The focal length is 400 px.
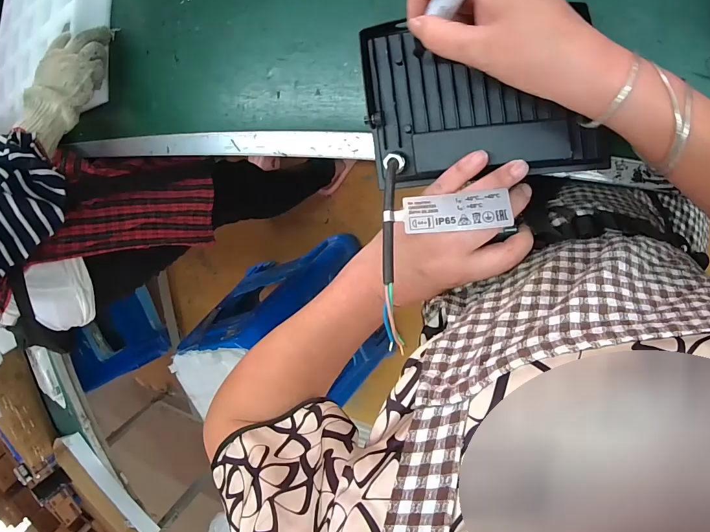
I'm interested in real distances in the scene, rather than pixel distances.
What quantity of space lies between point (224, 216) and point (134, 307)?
984 mm

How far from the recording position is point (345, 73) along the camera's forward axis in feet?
1.017

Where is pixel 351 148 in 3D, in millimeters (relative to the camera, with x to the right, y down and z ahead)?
(-5, -97, 321)

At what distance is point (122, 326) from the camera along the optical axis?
137.9 centimetres

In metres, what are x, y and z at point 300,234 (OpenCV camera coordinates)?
(-0.180, -0.102, 1.301)

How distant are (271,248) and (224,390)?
110.9 cm

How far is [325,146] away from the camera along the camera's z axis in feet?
1.073

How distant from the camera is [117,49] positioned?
0.389 meters

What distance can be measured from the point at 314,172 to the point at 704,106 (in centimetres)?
83.7

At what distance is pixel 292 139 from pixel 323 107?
0.127ft

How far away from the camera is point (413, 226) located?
24.6 centimetres

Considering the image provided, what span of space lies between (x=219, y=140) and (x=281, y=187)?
499 millimetres

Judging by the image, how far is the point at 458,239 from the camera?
264 millimetres

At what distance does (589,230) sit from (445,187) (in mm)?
124

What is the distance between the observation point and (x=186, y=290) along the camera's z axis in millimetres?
1630

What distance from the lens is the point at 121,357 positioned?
54.93 inches

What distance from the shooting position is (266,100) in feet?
1.113

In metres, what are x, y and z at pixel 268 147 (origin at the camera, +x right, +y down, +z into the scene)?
(-0.080, -0.106, 0.345)
